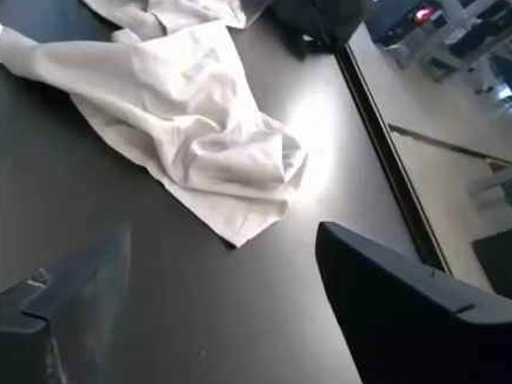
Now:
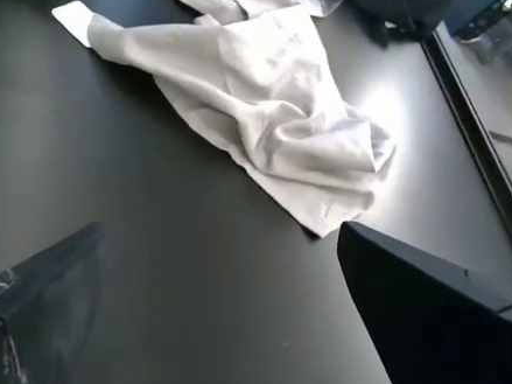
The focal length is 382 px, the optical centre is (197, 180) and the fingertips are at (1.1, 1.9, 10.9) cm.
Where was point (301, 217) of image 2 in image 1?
[218, 228]
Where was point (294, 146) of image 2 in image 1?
[209, 160]
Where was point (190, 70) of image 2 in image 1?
[105, 87]
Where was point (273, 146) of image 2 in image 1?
[189, 160]
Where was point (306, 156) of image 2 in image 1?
[220, 170]
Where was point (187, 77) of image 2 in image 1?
[101, 94]
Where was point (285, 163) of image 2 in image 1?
[201, 177]
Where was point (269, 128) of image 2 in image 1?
[186, 143]
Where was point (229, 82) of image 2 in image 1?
[145, 98]
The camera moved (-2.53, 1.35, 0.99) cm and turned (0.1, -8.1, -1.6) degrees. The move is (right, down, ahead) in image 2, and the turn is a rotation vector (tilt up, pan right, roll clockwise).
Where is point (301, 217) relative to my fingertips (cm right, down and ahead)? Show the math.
Match in image 1: (218, 228)
Lens distortion: small
Without the rotation = (218, 228) rotated by (-0.1, 8.1, 1.6) degrees = (272, 231)
Disparity in x = 272 - 301 = -29 px
Pixels from centre = 272 - 197 = 75 px
Depth = (focal length × move right - pixels from centre × move ahead) / disparity = (382 × (-2.53) - 75 × 0.99) / (-29) = (-966.46 - 74.25) / (-29) = -1040.71 / (-29) = 35.9 cm
Right of the camera = (x - centre x) × depth / focal length = (301 - 197) × 35.9 / 382 = 9.8 cm
Down from the camera = (y - centre y) × depth / focal length = (217 - 180) × 35.9 / 382 = 3.5 cm
Offset = (right, down, depth) - fingertips = (9.8, 3.5, 35.9) - (1.1, 1.9, 10.9) = (8.7, 1.6, 25.0) cm
Between the fingers? no
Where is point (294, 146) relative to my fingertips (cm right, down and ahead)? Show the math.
Match in image 1: (209, 160)
Lens distortion: small
Without the rotation = (209, 160) rotated by (-0.1, 8.1, 1.6) degrees = (264, 161)
Disparity in x = 264 - 294 = -30 px
Pixels from centre = 264 - 197 = 67 px
Depth = (focal length × move right - pixels from centre × move ahead) / disparity = (382 × (-2.53) - 67 × 0.99) / (-30) = (-966.46 - 66.33) / (-30) = -1032.79 / (-30) = 34.4 cm
Right of the camera = (x - centre x) × depth / focal length = (294 - 197) × 34.4 / 382 = 8.7 cm
Down from the camera = (y - centre y) × depth / focal length = (146 - 180) × 34.4 / 382 = -3.1 cm
Offset = (right, down, depth) - fingertips = (8.7, -3.1, 34.4) - (1.1, 1.9, 10.9) = (7.6, -5.0, 23.5) cm
Between the fingers? no
